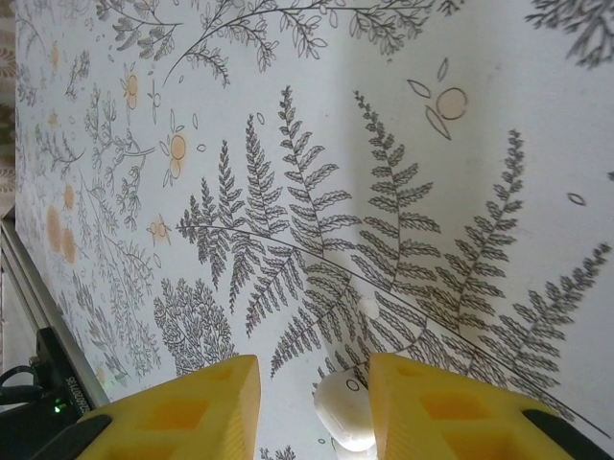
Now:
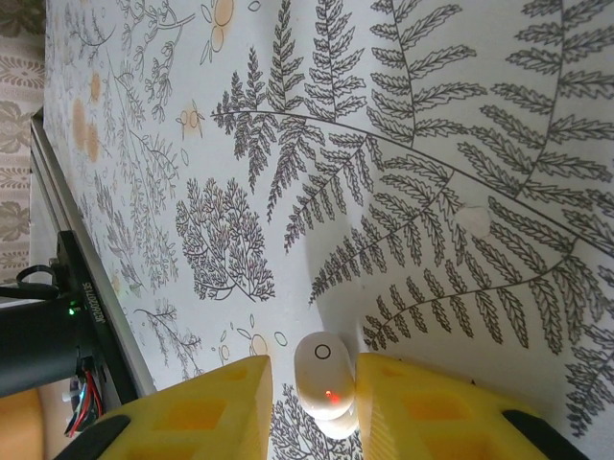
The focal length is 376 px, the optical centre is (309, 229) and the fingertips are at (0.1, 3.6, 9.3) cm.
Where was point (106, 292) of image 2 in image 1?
[92, 385]
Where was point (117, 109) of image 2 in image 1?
[92, 217]
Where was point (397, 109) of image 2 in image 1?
[310, 230]
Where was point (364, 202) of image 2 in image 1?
[298, 297]
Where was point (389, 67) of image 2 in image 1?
[301, 201]
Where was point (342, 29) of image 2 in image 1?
[266, 172]
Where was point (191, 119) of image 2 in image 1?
[159, 229]
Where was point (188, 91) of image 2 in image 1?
[155, 207]
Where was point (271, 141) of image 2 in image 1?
[225, 250]
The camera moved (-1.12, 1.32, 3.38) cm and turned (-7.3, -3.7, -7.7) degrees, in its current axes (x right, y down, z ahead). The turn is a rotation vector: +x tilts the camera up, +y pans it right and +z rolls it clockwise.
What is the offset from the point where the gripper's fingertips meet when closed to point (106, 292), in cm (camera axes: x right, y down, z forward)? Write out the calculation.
In image 1: (92, 385)
Lens distortion: small, but the parallax is too slight for a reliable depth
Depth ≈ 27.6 cm
Right of the camera ≈ -15.1 cm
Down from the camera ≈ 4.7 cm
Offset = (right, down, depth) − fingertips = (-15.1, 4.7, 27.6) − (0.1, 3.6, 9.3) = (-15.2, 1.1, 18.3) cm
Between the fingers? no
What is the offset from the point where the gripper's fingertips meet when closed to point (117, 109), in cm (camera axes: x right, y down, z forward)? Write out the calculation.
In image 1: (92, 217)
Lens distortion: small
Corrected for the turn = (92, 217) rotated by (7.3, 3.7, 7.7) degrees = (127, 143)
Disparity in y = 143 − 109 = 34 px
Pixels from centre = 143 − 229 = -86 px
Depth = (focal length × move down − pixels from centre × move ahead) ÷ disparity = (376 × 1.32 − (-86) × 3.38) ÷ 34 = (496.32 − (-290.68)) ÷ 34 = 787 ÷ 34 = 23.1 cm
Right of the camera ≈ -12.0 cm
Down from the camera ≈ -7.5 cm
Offset = (right, down, depth) − fingertips = (-12.0, -7.5, 23.1) − (0.1, 3.6, 9.3) = (-12.1, -11.1, 13.8) cm
Between the fingers? no
